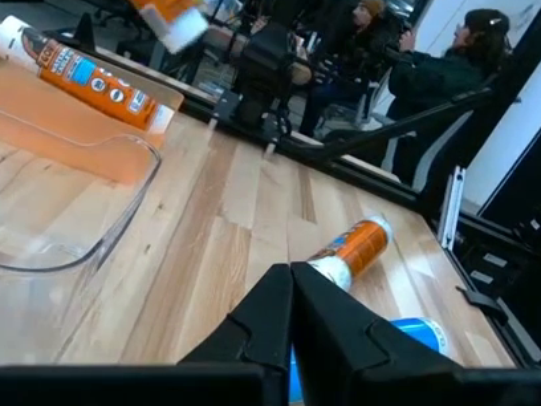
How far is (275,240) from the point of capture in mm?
500

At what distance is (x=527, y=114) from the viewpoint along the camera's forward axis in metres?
3.142

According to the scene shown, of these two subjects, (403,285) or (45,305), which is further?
(403,285)

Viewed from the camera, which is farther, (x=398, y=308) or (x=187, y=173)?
(x=187, y=173)

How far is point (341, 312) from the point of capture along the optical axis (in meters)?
0.076

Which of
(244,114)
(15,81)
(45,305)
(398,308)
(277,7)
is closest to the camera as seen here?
(45,305)

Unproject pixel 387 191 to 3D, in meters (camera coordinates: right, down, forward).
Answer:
(0.223, -0.021, 0.827)

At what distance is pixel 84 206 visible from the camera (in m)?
0.399

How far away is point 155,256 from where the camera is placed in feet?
1.252

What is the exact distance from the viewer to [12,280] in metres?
0.290

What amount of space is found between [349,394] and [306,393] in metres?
0.028

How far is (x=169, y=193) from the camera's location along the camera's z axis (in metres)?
0.488

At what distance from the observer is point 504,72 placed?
740 millimetres

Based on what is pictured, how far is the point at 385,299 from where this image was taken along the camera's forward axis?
0.496 meters

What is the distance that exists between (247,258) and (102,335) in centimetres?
18.5

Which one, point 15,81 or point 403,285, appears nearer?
point 15,81

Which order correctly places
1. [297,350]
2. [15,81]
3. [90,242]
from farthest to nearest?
[15,81]
[90,242]
[297,350]

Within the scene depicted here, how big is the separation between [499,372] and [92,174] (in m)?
0.469

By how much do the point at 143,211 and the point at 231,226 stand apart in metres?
0.101

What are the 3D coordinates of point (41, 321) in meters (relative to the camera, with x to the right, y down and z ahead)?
(-0.150, 0.078, 0.273)

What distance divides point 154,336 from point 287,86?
509mm

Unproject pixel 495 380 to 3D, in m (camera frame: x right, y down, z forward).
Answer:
(0.018, 0.014, 0.035)

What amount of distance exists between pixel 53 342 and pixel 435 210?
736mm
